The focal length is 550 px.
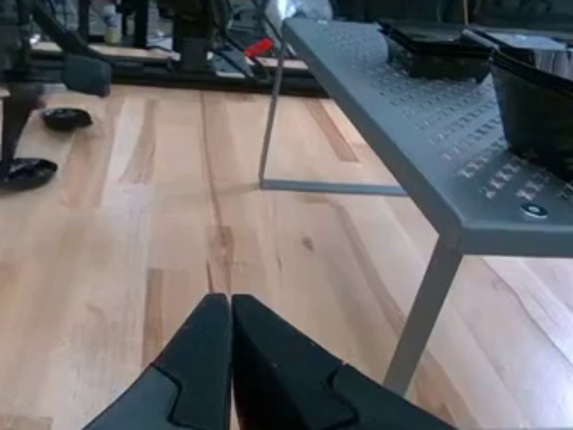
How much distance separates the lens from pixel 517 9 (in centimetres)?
400.3

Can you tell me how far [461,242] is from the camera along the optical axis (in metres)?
0.196

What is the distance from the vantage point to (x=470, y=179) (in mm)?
229

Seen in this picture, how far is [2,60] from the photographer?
387 mm

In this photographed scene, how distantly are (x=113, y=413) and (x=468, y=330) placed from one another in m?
0.370

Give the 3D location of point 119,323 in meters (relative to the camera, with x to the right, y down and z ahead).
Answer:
(-0.105, 0.069, 0.335)

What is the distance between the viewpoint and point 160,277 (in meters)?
0.382

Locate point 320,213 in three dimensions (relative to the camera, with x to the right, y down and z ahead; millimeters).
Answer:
(28, -1, 506)

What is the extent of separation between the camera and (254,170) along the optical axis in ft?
1.834

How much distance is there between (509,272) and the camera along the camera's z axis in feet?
1.560

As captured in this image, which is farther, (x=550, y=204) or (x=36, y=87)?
(x=36, y=87)

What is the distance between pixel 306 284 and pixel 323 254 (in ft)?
0.150

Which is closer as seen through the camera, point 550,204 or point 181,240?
point 550,204

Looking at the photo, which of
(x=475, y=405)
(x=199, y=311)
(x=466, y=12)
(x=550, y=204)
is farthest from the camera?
(x=466, y=12)

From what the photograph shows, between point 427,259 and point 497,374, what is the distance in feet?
0.412

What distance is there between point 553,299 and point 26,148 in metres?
0.481

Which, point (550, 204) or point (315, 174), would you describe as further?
point (315, 174)

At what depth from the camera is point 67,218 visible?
42.7 cm

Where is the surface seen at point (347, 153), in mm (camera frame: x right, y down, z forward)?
(64, -67, 634)

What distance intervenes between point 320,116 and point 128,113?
0.245 m

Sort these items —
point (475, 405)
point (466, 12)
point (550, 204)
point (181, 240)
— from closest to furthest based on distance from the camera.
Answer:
point (550, 204) → point (475, 405) → point (181, 240) → point (466, 12)

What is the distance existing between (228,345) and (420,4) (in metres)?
4.137

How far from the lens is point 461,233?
0.195 metres
